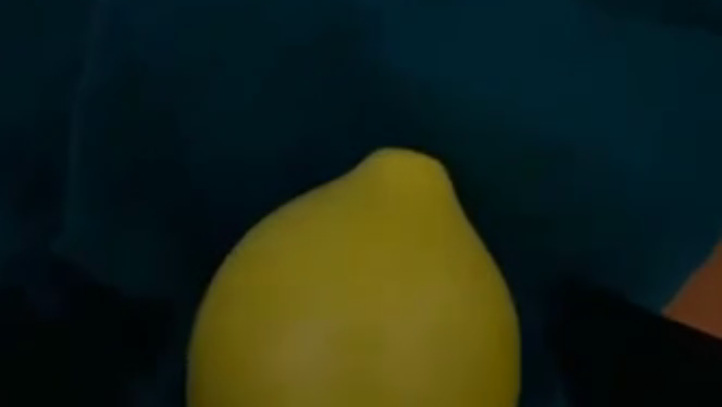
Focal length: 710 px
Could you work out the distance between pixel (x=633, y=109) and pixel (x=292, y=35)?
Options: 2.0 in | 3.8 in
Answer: 2.0 in
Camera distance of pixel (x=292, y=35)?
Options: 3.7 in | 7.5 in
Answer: 3.7 in
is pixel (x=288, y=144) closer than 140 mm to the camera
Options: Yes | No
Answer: Yes
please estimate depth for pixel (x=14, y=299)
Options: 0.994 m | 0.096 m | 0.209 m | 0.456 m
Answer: 0.096 m
